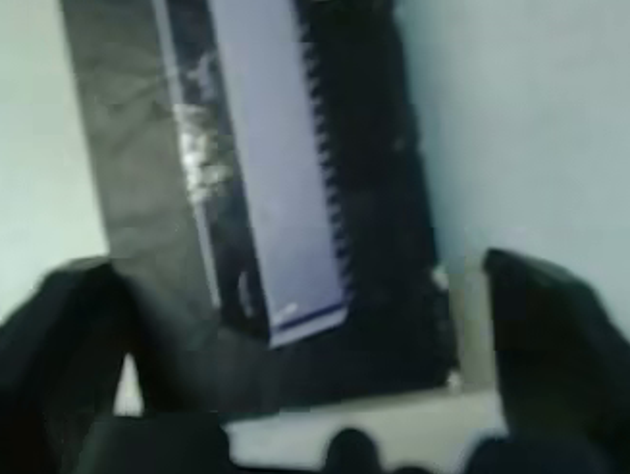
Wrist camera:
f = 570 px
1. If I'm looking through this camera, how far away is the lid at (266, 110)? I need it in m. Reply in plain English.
The lid at (266, 110) has a depth from the camera of 0.095 m.
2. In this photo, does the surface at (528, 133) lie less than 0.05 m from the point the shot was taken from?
nope
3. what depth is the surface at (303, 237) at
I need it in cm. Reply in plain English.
The surface at (303, 237) lies at roughly 9.3 cm from the camera.
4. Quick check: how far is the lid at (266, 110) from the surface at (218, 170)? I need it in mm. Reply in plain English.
The estimated distance from the surface at (218, 170) to the lid at (266, 110) is 12 mm.
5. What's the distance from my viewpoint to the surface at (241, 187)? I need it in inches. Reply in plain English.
The camera sees the surface at (241, 187) at a depth of 3.7 in.
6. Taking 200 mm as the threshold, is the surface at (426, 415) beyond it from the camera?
nope
